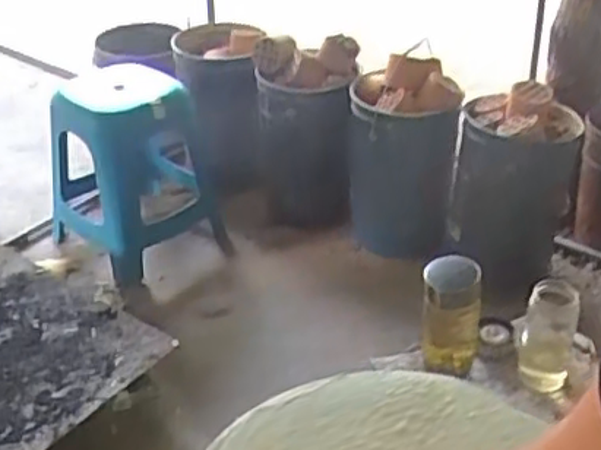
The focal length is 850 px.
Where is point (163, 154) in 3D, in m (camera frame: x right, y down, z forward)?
(-0.409, -0.211, 2.540)

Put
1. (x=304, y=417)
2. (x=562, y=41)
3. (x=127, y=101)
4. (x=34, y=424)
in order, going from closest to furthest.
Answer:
(x=304, y=417) < (x=34, y=424) < (x=127, y=101) < (x=562, y=41)

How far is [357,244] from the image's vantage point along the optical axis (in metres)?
2.416

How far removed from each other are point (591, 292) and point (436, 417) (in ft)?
5.333

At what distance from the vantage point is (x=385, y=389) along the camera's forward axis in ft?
2.816

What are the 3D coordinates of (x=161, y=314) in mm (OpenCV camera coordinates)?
(-355, 230, 2184)

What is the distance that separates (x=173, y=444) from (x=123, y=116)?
0.864 meters

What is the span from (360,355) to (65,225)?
0.924 meters

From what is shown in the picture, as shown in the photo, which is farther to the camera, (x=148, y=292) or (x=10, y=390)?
(x=148, y=292)

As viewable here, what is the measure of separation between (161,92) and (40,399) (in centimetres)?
91.3

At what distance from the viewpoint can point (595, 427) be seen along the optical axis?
434 mm

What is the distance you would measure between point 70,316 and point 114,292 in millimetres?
263

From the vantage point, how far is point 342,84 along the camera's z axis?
8.030 feet

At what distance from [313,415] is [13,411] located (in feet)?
3.502

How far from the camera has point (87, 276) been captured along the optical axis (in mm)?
2278

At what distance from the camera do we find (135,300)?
2234mm

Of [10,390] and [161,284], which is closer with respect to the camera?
[10,390]

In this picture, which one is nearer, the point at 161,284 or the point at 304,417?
the point at 304,417

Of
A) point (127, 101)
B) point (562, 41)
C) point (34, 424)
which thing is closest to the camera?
point (34, 424)

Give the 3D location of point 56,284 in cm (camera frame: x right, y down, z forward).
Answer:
(-59.3, 14.4, 208.2)

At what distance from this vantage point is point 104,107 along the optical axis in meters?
2.236

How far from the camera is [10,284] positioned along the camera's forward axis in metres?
2.056

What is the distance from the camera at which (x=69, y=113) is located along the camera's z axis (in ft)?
7.136
